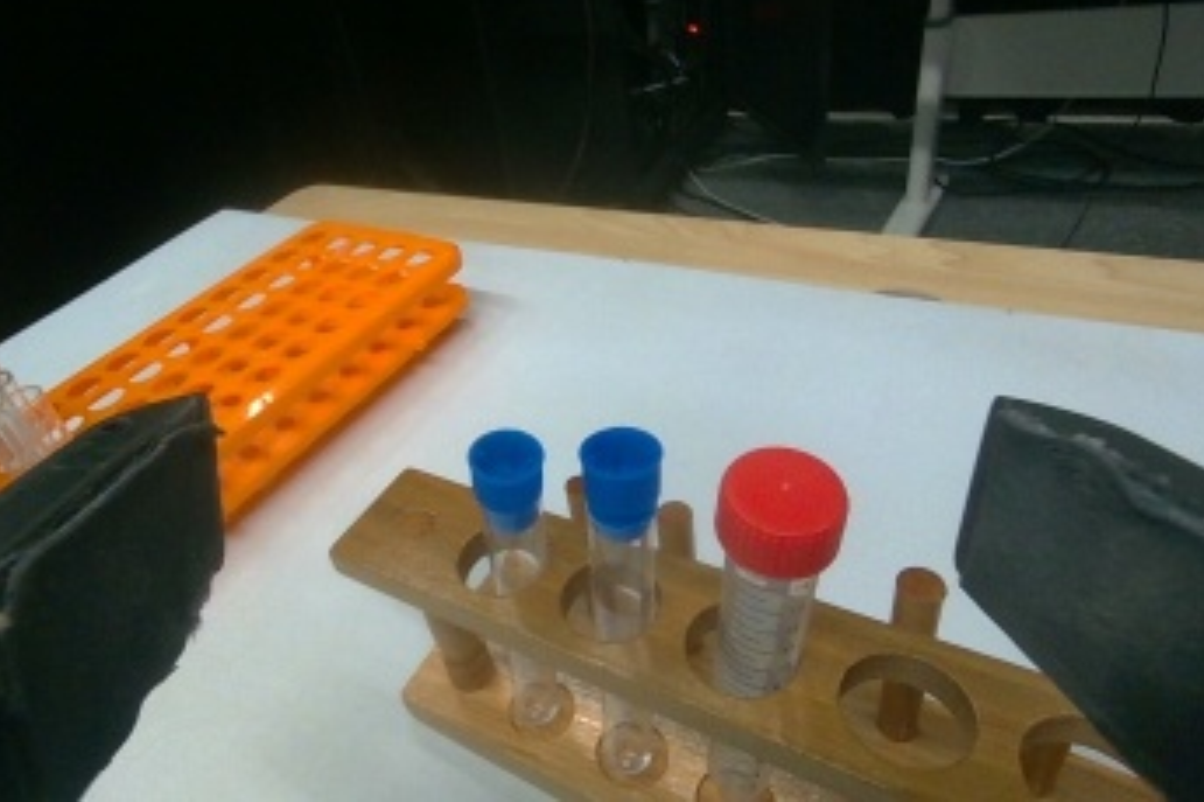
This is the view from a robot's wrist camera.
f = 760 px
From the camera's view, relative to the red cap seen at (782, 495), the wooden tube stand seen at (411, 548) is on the left.
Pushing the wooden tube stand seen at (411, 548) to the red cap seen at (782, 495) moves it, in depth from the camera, closer
